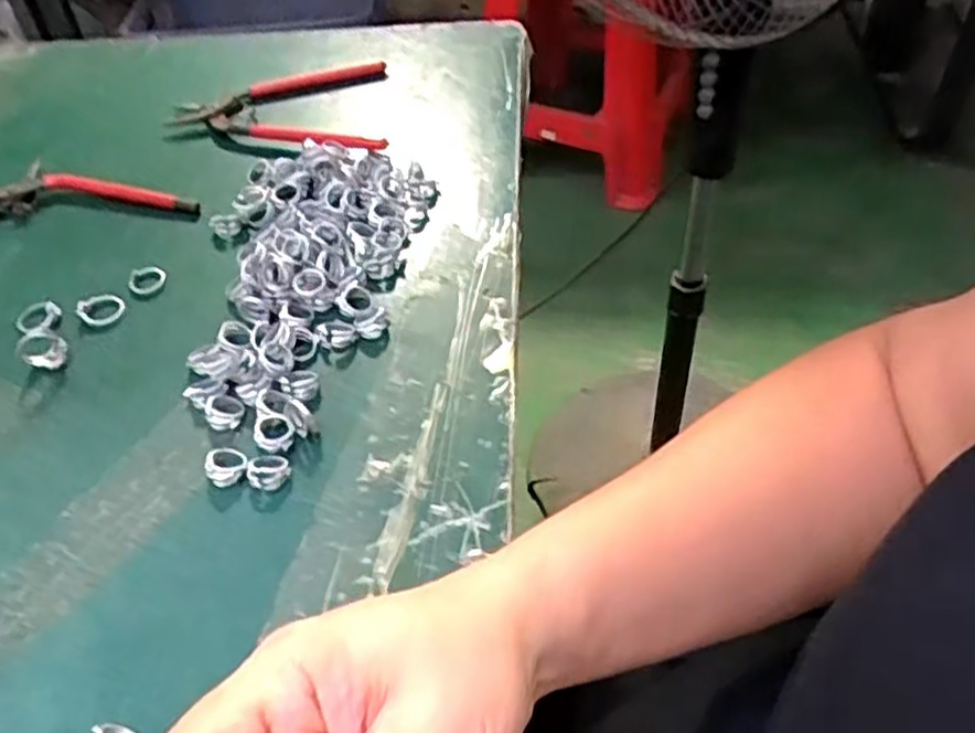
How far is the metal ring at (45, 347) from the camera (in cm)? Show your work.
Edge pixels: (15, 350), (68, 350)
Physical size across the line of sight ≈ 2.7 cm
Size in the image = 68 - 15 = 53 px
Focal length ≈ 820 px
Distance = focal length × physical size / size in the image = 820 × 2.7 / 53 = 41.8 cm
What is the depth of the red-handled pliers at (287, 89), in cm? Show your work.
Edge pixels: (166, 124), (386, 64)
Physical size across the line of sight ≈ 15.3 cm
Size in the image = √((386 - 166)² + (124 - 64)²) = 228 px
Distance = focal length × physical size / size in the image = 820 × 15.3 / 228 = 55.0 cm
